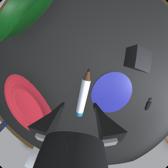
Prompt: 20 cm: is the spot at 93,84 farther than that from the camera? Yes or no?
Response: no

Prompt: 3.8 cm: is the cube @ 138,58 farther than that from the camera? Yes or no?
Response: yes

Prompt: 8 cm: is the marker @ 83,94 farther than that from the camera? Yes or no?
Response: yes

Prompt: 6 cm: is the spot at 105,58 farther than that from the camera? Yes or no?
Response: yes

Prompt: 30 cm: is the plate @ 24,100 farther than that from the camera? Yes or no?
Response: no

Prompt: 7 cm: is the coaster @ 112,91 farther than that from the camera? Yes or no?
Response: yes

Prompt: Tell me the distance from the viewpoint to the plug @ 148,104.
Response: 13.8 cm

